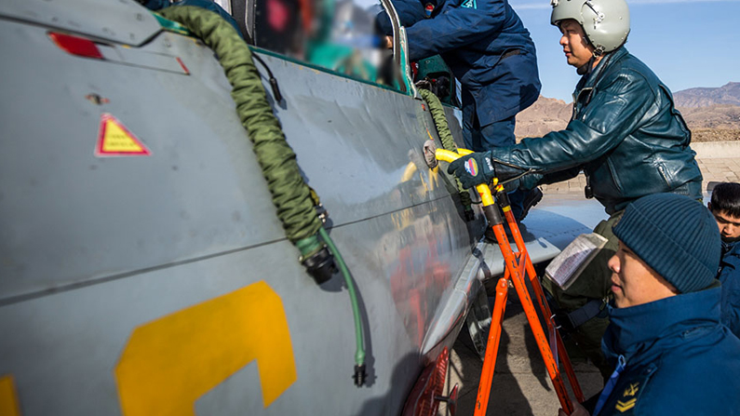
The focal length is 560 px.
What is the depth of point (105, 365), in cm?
76.0
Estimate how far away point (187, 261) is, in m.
0.881
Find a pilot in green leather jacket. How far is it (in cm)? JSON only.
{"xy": [598, 145], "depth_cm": 196.6}
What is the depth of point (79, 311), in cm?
76.0
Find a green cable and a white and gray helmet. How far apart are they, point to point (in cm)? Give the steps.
Green cable: pixel (271, 148), depth ~ 103.1 cm
White and gray helmet: pixel (595, 16), depth ~ 213.5 cm
Gap across the image ~ 105.2 cm
Depth gap = 213.5 - 103.1 = 110.4 cm
Total distance = sqrt(gap across the image**2 + depth gap**2) = sqrt(105.2**2 + 110.4**2) = 152.5 cm
